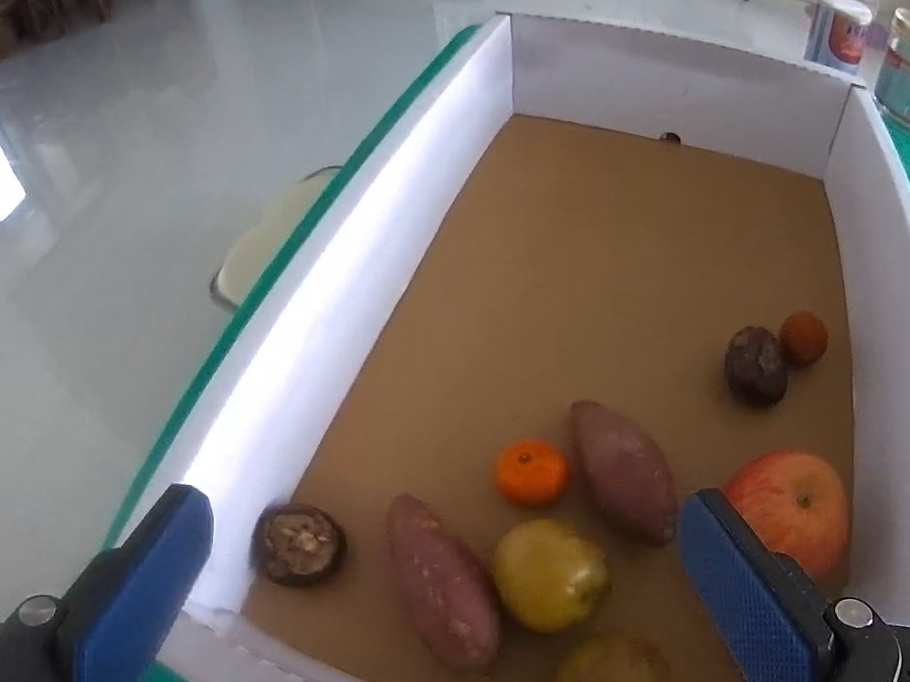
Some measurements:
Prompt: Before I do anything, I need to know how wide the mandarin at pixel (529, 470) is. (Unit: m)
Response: 0.034 m

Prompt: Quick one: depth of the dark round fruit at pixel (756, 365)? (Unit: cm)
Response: 26.3 cm

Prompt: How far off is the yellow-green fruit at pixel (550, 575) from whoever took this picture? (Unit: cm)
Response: 19.7 cm

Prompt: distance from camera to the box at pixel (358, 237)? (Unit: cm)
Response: 26.8 cm

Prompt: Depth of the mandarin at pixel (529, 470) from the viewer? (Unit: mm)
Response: 243 mm

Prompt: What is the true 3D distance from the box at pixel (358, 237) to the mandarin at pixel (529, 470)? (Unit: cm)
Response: 13.5 cm

